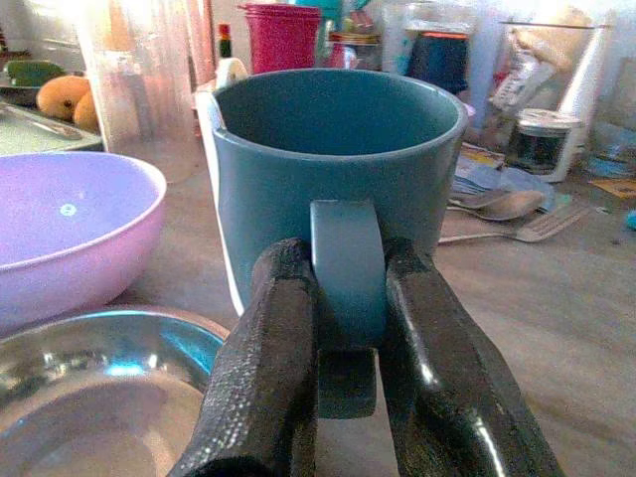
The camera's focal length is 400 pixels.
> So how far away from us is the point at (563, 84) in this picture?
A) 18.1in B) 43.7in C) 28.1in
A)
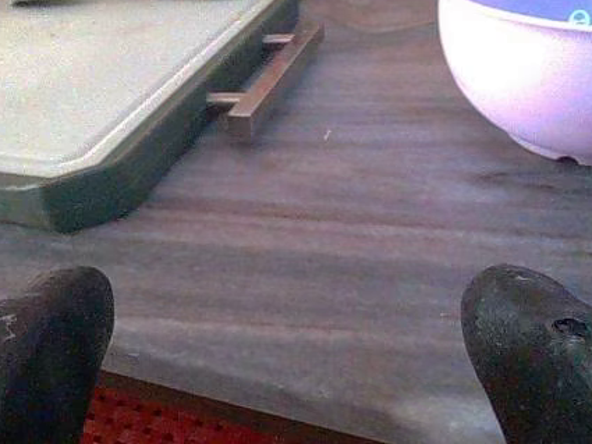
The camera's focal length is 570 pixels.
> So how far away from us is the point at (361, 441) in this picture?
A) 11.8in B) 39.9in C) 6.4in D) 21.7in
C)
